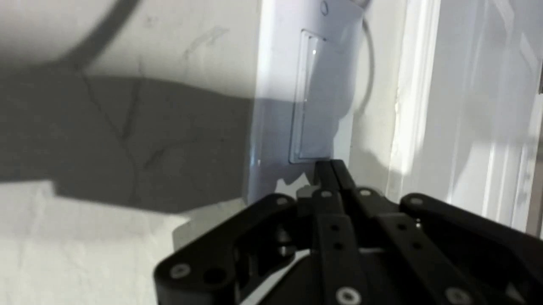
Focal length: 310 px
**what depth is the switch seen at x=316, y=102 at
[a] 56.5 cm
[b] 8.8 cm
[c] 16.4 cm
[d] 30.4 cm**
c

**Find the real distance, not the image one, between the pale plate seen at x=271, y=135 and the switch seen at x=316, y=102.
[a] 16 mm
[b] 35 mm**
b

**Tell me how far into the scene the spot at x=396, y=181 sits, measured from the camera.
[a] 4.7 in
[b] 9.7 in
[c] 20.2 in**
b

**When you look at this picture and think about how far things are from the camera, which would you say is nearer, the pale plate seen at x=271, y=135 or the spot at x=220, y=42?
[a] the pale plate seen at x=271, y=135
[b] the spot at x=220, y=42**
b

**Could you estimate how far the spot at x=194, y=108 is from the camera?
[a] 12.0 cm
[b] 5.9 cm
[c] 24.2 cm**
a

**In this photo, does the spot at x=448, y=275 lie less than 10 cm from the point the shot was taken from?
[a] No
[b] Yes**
b

